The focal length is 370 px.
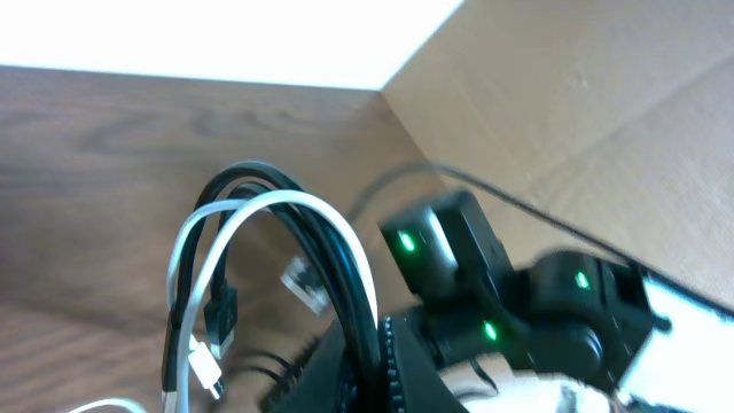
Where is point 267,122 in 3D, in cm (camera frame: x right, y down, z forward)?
(-16.5, -13.7, 60.4)

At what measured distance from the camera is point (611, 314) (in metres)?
0.20

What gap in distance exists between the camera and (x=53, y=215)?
0.33 metres

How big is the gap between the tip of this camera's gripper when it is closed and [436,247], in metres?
0.15

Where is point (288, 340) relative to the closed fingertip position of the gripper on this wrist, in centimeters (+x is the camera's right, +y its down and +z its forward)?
(-9.2, 11.8, 32.9)

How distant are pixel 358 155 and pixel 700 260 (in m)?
0.68

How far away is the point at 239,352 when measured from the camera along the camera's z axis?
1.246 feet

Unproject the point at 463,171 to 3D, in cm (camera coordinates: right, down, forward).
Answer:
(22.7, -8.5, 89.7)

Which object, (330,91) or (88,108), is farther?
(330,91)

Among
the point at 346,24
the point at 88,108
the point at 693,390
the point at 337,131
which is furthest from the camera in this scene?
the point at 337,131

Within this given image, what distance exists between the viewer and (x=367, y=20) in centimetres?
67.6

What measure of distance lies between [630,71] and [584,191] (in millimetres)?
238

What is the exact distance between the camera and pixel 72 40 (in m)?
0.40

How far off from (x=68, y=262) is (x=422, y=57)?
2.597 ft

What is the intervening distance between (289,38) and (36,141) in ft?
1.22

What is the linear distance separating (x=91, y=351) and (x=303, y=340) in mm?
206

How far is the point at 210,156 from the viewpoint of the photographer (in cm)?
48.9

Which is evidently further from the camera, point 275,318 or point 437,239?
point 275,318

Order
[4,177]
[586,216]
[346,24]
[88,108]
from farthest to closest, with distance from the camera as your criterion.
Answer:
[586,216] > [346,24] > [88,108] > [4,177]

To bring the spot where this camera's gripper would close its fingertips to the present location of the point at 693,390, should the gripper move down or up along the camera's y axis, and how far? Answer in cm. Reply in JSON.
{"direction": "down", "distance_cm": 6.4}

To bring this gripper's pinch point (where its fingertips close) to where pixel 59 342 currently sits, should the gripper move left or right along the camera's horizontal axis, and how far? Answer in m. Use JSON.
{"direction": "left", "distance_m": 0.244}

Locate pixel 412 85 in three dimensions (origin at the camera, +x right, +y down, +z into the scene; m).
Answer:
(0.104, -0.297, 0.910)

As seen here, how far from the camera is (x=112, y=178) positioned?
1.271 feet

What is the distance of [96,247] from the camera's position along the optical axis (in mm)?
344

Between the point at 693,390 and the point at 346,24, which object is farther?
the point at 346,24

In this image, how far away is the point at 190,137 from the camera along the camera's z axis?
1.584 ft

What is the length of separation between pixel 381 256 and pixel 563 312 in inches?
16.30
